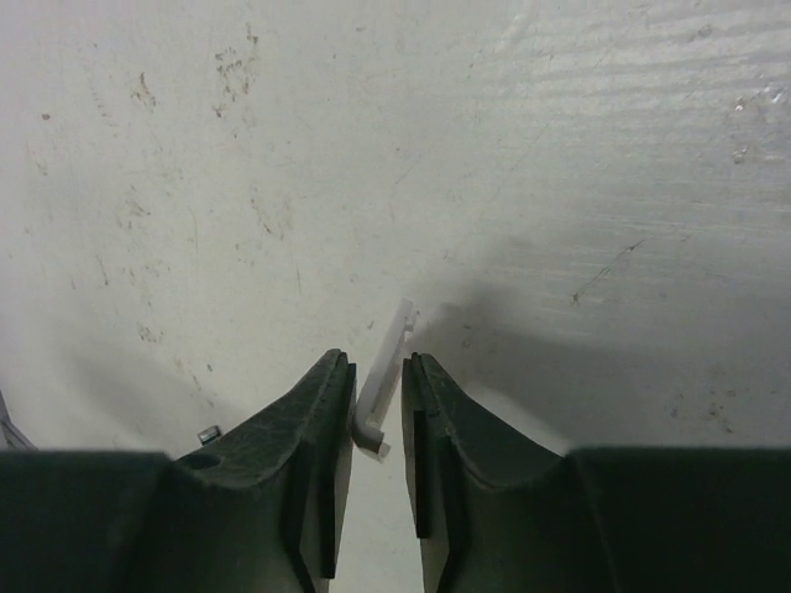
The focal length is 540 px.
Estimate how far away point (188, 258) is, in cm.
24.4
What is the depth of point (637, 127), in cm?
10.7
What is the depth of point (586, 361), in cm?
12.8
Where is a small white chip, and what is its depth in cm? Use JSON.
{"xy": [397, 334], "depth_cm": 14.9}
